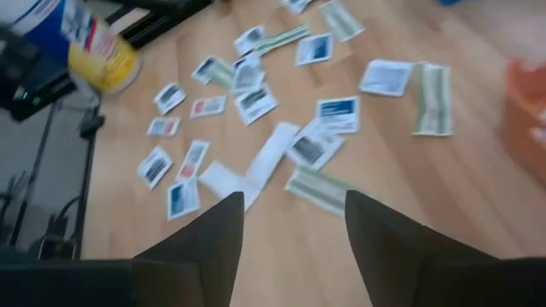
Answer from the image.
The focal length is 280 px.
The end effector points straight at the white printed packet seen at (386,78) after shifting 12.4 cm right and 2.7 cm up.
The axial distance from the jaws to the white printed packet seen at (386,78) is 23.8 cm.
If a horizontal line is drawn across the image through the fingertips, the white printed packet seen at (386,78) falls above it.
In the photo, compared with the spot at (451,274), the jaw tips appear higher.
